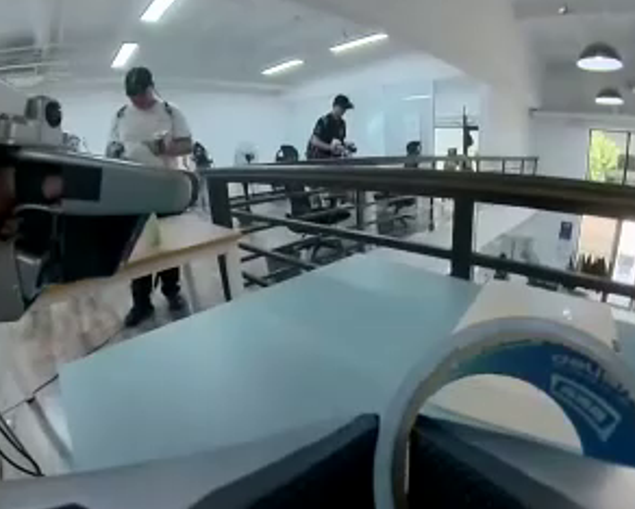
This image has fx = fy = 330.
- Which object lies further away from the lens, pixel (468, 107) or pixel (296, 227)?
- pixel (468, 107)
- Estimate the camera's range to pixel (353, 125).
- roughly 548 cm
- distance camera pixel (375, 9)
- roughly 231 cm
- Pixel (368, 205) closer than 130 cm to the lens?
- no
